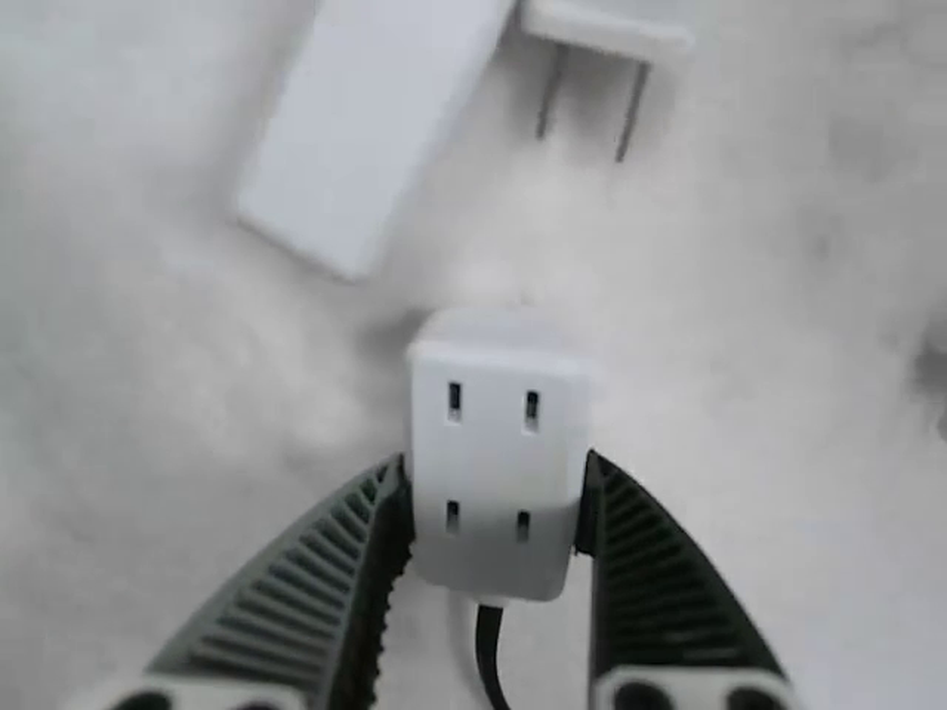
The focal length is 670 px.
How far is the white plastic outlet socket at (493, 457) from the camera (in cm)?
10.5
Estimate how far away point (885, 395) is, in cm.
11.6
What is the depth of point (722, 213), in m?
0.101
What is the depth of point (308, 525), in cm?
10.3
